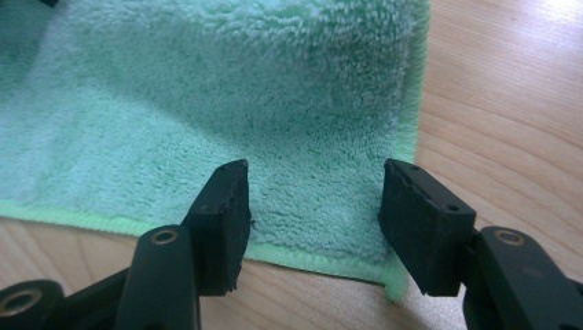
Question: Give the 3D distance separating the surface at (403, 282) and the surface at (565, 87).
Answer: About 122 millimeters

Question: Which one is deeper in the image, the surface at (52, 70) or the towel at pixel (227, 96)?
Answer: The surface at (52, 70)

Question: How far back from the lens is the surface at (156, 281)?
Answer: About 54 millimeters

Question: distance camera the surface at (486, 30)
Answer: About 155 millimeters

Question: the depth at the surface at (565, 87)?
Answer: About 133 millimeters

Question: From the viewpoint of this shot, is the surface at (403, 282) under 40 millimeters away?
Answer: No

